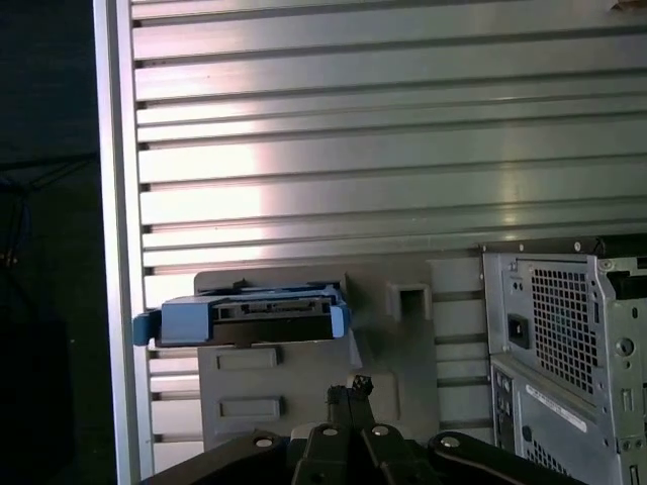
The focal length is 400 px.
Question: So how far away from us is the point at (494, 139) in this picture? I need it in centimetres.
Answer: 37.0 centimetres.

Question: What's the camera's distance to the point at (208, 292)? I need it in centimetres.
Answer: 32.2 centimetres.

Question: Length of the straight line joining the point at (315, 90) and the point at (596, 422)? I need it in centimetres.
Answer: 32.9 centimetres.

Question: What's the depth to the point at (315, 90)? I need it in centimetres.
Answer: 37.4 centimetres.

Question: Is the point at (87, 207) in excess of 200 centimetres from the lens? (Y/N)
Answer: N.

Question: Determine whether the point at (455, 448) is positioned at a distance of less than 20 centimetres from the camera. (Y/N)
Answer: Y.

